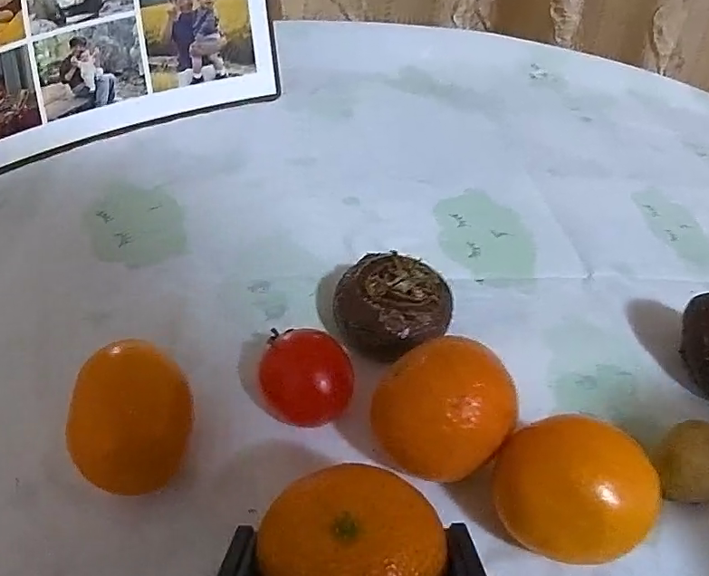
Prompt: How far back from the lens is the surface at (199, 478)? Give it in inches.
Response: Roughly 5.6 inches from the viewpoint.

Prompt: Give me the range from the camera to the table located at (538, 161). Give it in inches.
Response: 12.0 inches from the camera.

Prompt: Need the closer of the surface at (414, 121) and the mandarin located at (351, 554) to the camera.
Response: The mandarin located at (351, 554) is closer to the camera.

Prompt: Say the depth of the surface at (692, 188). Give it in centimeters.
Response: Roughly 31.5 centimeters from the viewpoint.

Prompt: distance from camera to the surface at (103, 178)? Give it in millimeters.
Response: Around 266 millimeters.

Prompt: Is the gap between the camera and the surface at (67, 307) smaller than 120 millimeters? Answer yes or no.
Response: No

